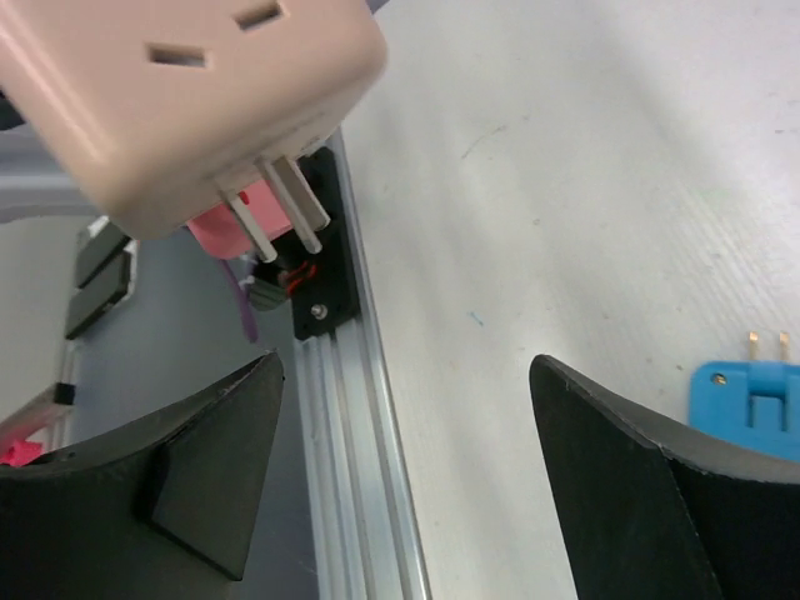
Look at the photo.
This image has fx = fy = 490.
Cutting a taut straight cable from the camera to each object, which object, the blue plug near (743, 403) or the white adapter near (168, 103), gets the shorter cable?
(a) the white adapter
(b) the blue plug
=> a
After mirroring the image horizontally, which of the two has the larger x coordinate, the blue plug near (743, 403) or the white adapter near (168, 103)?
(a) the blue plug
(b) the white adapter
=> b
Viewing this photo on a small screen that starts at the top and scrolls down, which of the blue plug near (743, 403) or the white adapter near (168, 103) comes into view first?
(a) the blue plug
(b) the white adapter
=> b
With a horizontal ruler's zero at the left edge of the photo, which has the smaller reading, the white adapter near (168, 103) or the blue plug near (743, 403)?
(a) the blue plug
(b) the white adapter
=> b
